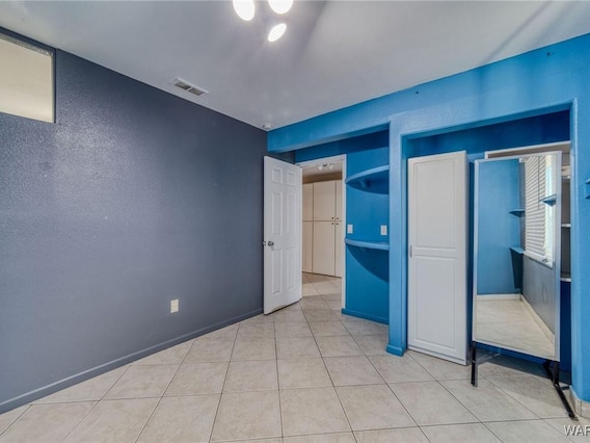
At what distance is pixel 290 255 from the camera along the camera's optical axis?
3.74 metres

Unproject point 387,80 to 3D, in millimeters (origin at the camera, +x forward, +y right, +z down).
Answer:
(2182, 773, -1177)

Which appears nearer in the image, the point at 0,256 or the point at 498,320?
the point at 0,256

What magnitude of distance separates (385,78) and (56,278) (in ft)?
9.61

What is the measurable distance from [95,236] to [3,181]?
1.97ft

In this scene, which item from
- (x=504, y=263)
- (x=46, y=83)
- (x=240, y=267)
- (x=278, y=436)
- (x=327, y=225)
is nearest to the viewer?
(x=278, y=436)

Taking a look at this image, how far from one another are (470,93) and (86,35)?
275 centimetres

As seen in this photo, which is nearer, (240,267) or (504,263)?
(504,263)

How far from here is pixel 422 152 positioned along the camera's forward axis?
8.78ft

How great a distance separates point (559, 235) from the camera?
1840mm

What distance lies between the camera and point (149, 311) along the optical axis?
2295mm

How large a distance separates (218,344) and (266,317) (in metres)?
0.84

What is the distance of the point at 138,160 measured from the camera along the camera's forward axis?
2.22 metres

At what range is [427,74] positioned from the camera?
2.09 m

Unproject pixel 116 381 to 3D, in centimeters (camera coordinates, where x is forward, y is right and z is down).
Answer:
(192, -135, 120)

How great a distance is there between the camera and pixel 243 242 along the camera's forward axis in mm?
3186

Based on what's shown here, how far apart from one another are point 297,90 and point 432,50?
1.08 metres

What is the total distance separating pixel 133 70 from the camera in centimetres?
204

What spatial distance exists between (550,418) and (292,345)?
182cm

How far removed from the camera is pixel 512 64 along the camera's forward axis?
6.18ft

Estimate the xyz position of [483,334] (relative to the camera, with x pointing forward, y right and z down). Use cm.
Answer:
(214, 153, 92)

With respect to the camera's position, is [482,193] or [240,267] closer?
[482,193]

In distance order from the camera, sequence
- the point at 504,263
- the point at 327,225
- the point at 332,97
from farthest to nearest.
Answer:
1. the point at 327,225
2. the point at 332,97
3. the point at 504,263
